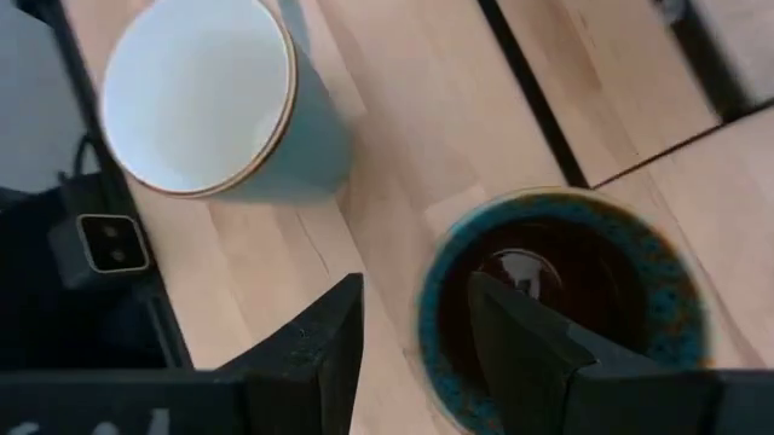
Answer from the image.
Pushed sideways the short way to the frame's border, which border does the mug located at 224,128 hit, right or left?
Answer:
left
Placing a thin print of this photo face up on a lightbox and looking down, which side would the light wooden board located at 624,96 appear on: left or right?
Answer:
right
